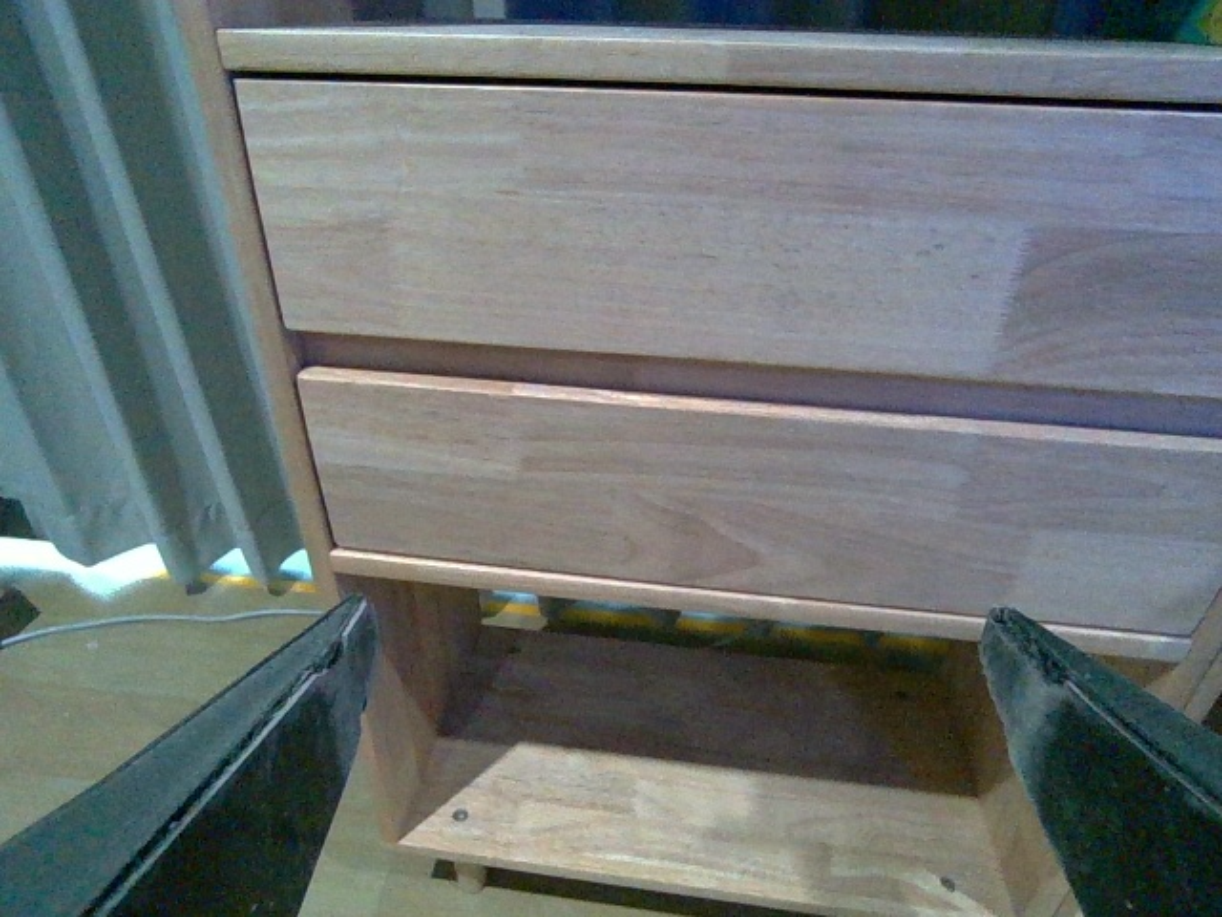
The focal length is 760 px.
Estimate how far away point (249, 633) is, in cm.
108.8
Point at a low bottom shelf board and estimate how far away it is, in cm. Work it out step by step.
Pixel: (799, 784)
Edge pixels: (437, 745), (978, 804)
Size in the image = √((978 - 437)² + (804 - 745)²) = 544 px
Physical size ≈ 53.5 cm
Distance = focal length × physical size / size in the image = 760 × 53.5 / 544 = 74.7 cm
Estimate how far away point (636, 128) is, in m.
0.34
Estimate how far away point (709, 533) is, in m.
0.46
